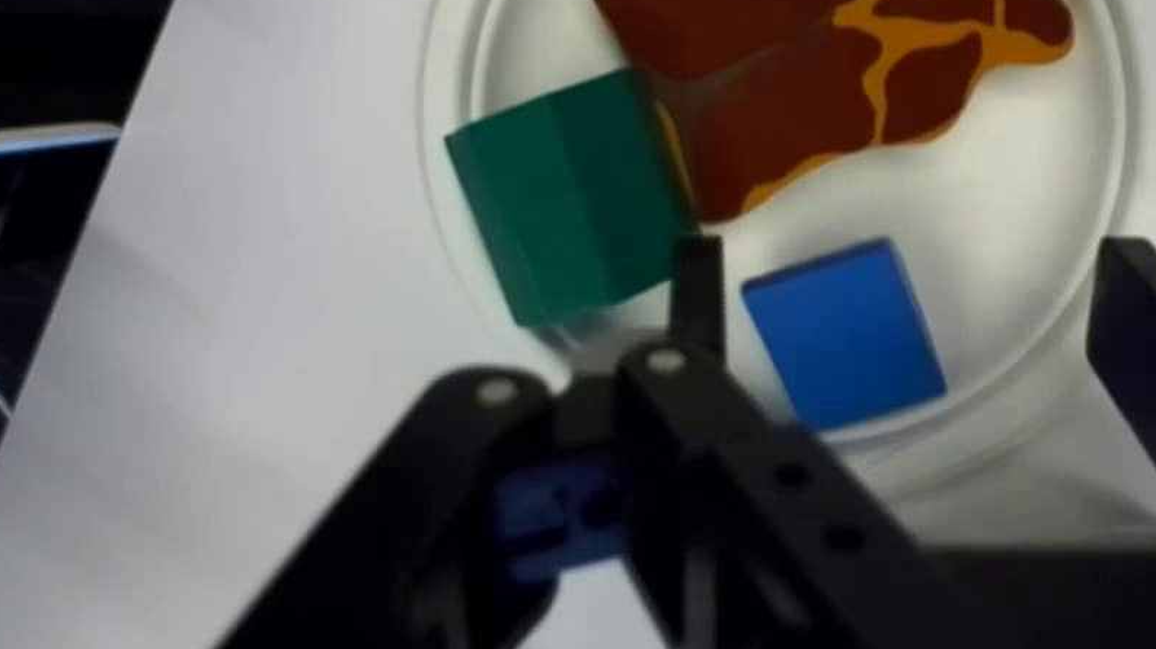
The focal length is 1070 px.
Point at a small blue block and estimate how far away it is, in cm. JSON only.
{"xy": [836, 312], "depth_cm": 16.6}
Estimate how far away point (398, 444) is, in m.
0.11
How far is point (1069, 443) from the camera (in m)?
0.21
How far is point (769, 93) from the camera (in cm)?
20.7
